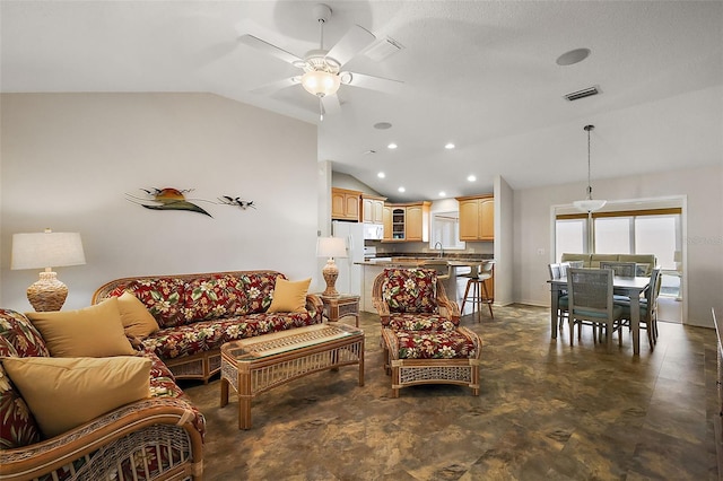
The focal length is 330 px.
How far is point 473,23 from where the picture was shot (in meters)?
2.37

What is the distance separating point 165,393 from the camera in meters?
1.66

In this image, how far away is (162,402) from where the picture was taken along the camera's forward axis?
1331 millimetres

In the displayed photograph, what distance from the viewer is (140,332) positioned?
266cm

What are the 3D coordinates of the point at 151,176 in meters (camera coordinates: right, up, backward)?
(-2.10, 0.64, -3.32)

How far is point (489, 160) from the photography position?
5.81 metres

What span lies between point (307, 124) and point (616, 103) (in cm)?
375

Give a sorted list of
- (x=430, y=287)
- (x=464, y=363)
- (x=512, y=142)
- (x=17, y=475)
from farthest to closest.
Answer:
1. (x=512, y=142)
2. (x=430, y=287)
3. (x=464, y=363)
4. (x=17, y=475)

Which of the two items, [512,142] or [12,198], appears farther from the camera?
[512,142]

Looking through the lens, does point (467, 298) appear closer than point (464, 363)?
No

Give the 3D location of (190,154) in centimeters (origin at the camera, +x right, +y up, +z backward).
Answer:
(-183, 92, -354)

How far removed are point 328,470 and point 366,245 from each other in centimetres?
612

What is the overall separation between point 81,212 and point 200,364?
172cm

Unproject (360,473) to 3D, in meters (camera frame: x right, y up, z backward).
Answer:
(0.00, -1.22, -1.73)

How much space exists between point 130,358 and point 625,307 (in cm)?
475

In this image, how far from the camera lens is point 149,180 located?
331 cm

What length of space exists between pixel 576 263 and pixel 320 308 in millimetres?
3966

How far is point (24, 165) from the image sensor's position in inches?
107

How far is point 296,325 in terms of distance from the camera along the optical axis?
3342 mm

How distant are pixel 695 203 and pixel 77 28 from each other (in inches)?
290

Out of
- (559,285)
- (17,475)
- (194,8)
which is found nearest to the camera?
(17,475)

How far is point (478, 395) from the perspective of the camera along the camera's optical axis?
103 inches
